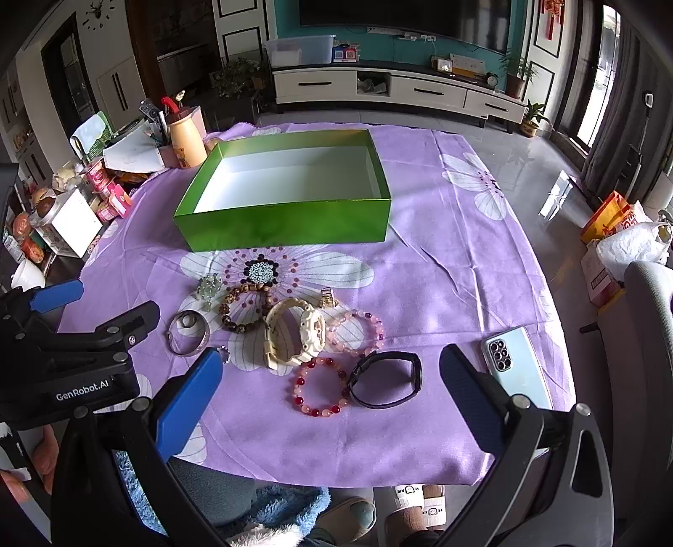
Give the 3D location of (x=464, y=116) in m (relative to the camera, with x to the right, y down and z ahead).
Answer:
(1.079, -1.289, 1.625)

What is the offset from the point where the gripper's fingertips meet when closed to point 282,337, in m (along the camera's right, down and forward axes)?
(-0.055, 0.031, 0.140)

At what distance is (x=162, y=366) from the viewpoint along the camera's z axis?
0.244 m

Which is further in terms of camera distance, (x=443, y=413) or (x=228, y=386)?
(x=228, y=386)

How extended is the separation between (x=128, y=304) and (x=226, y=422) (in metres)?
0.234

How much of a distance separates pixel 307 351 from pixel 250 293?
116 millimetres

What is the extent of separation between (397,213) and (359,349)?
21.5cm

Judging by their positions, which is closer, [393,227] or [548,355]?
[548,355]

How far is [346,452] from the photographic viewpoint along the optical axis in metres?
0.196

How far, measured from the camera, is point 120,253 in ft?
1.155

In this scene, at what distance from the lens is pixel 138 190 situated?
46.0 centimetres

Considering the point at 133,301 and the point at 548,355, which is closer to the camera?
the point at 548,355

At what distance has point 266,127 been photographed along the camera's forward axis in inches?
22.97

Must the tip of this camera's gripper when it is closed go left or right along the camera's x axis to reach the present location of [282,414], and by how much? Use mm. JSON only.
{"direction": "left", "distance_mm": 49}

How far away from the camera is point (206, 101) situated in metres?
2.271

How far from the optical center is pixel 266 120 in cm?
164.0

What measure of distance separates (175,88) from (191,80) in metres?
0.425

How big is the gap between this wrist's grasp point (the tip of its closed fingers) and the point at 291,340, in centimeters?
14.8

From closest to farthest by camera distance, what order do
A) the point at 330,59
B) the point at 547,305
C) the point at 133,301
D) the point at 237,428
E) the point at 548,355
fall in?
the point at 237,428, the point at 548,355, the point at 547,305, the point at 133,301, the point at 330,59

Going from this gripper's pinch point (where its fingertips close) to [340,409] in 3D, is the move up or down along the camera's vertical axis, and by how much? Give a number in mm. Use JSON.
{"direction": "down", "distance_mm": 92}

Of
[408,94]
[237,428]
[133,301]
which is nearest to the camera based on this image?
[237,428]

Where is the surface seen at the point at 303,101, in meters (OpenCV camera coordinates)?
(-0.216, -1.283, 1.611)

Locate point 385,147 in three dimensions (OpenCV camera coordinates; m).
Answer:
(0.112, -0.271, 0.499)

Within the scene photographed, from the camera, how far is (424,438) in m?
0.199

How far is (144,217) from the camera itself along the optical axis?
0.402 meters

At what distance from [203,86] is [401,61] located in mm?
2821

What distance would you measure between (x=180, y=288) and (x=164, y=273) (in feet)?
0.152
